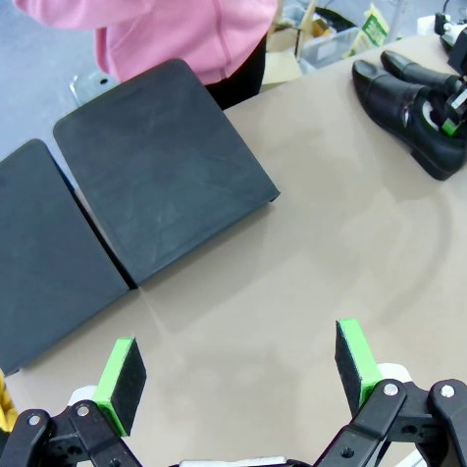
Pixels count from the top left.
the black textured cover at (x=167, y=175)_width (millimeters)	211
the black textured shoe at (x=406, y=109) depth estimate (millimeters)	494
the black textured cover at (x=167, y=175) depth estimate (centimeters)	44.3
